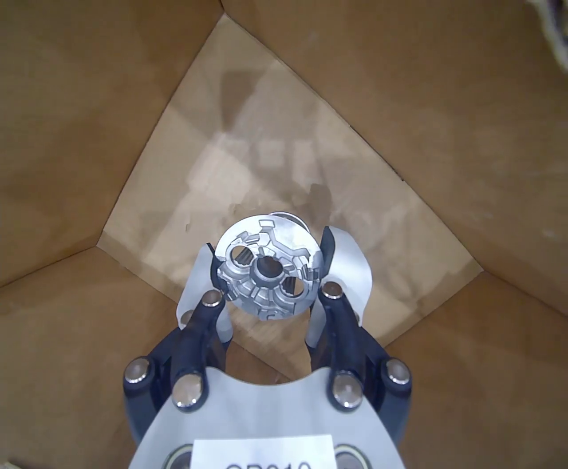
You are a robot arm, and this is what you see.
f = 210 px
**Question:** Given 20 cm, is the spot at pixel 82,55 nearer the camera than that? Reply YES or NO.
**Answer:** YES

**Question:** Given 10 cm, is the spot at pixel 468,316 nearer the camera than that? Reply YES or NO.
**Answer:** NO

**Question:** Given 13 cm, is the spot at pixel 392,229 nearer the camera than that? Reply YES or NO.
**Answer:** NO

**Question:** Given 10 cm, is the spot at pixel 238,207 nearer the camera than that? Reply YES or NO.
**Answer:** NO

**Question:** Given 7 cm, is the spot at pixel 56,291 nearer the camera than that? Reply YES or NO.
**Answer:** NO

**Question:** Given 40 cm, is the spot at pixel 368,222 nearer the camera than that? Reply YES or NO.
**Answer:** YES

